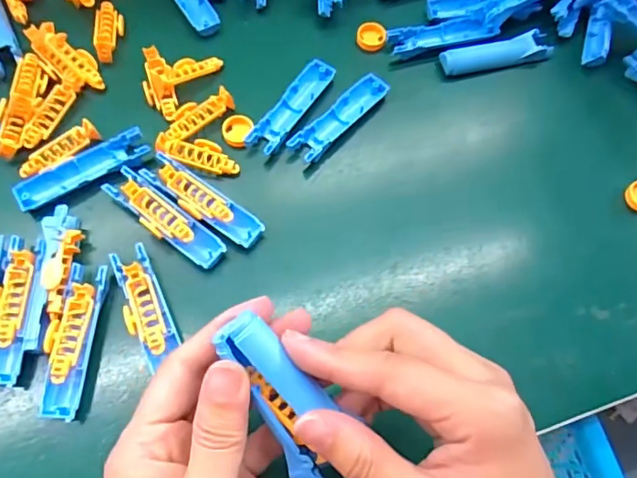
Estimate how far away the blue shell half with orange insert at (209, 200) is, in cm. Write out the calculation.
Edge pixels: (143, 168), (253, 245)
True span: about 7.5 cm
Apparent span = sqrt((253 - 143)^2 + (245 - 168)^2) = 134 px
Focal length: about 520 px
Distance from the camera = focal length * true span / apparent span = 520 * 7.5 / 134 = 29.1 cm
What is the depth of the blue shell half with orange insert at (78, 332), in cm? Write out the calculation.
Edge pixels: (99, 266), (63, 420)
True span: about 8.0 cm
Apparent span = sqrt((99 - 63)^2 + (420 - 266)^2) = 158 px
Distance from the camera = focal length * true span / apparent span = 520 * 8.0 / 158 = 26.3 cm
